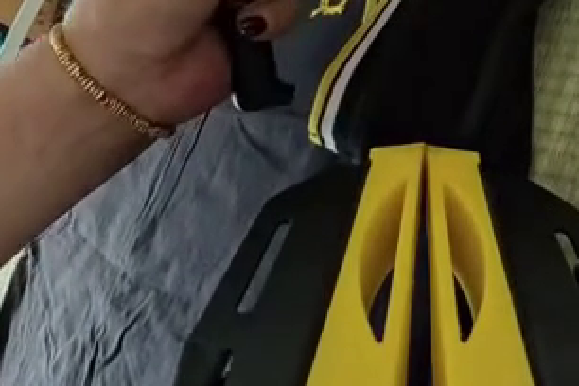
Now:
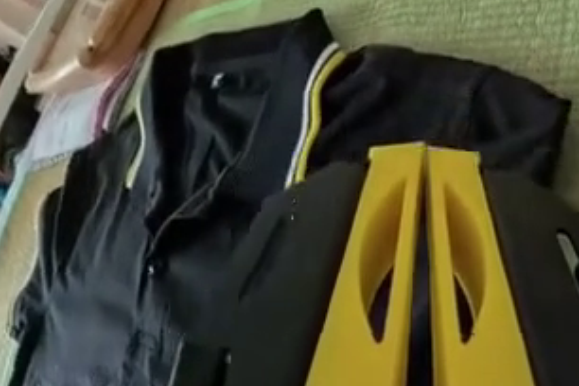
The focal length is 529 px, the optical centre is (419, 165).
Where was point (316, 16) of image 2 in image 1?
out of view
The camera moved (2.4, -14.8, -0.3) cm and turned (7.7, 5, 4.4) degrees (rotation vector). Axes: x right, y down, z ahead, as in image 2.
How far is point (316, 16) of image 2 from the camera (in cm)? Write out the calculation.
Same point in image 1: out of view, so can't triangulate
Depth by eye ≈ 32.8 cm
